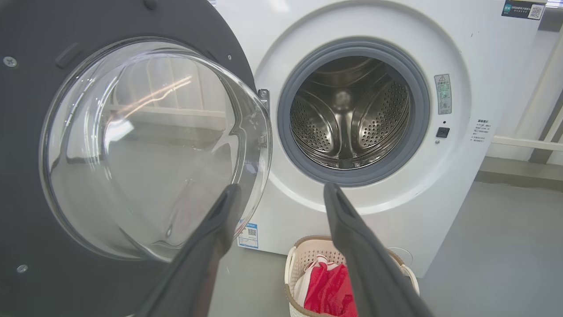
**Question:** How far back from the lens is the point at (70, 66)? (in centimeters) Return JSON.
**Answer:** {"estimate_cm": 17}

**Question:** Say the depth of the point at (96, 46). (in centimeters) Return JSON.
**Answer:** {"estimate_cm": 18}

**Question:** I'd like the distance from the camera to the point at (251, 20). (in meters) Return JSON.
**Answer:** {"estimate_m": 0.42}

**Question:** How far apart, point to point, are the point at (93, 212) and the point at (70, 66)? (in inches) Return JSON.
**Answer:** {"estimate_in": 5}

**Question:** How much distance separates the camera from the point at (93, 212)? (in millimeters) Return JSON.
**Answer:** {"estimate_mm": 208}

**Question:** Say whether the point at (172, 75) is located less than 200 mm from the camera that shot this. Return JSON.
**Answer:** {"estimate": false}

